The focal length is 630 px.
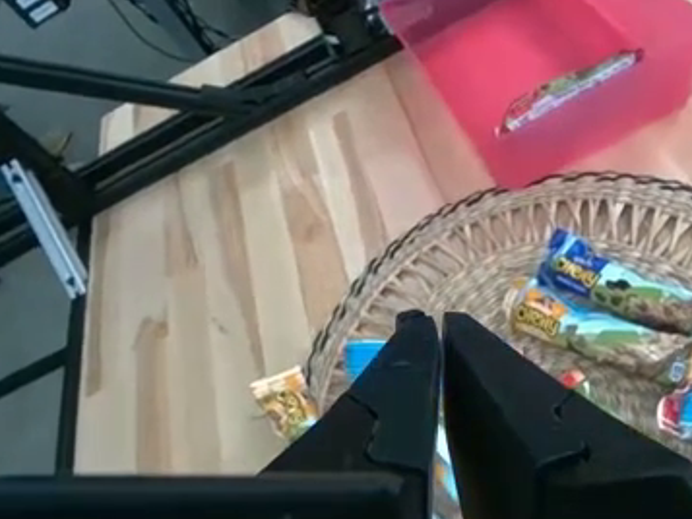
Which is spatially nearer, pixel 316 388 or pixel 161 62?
pixel 316 388

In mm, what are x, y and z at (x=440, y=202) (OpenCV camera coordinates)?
(80, -48, 521)

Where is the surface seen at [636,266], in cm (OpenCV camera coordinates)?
(19.6, 0.5, 41.0)

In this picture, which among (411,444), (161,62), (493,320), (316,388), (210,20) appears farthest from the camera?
(210,20)

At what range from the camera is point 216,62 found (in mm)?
804

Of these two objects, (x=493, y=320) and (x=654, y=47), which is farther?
(x=654, y=47)

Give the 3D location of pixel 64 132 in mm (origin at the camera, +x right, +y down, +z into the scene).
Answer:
(-1147, -524, 2645)

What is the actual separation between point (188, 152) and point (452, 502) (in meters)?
0.481

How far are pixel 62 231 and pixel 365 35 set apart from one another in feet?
1.260

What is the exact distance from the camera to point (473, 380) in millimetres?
82

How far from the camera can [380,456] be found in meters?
0.061

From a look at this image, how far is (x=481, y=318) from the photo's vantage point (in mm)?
443

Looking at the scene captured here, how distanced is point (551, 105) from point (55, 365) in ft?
5.983

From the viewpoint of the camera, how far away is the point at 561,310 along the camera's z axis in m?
0.395

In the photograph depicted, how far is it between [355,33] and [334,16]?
28 millimetres

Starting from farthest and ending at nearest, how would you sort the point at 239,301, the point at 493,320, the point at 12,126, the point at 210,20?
the point at 210,20
the point at 12,126
the point at 239,301
the point at 493,320

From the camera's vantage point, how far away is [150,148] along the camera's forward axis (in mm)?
736

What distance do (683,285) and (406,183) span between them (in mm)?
245

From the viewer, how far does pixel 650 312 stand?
0.368 meters

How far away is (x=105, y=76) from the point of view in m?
0.624

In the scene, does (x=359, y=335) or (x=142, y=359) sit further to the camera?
(x=142, y=359)

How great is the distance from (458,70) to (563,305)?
294 millimetres

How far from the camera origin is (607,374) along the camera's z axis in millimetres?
379
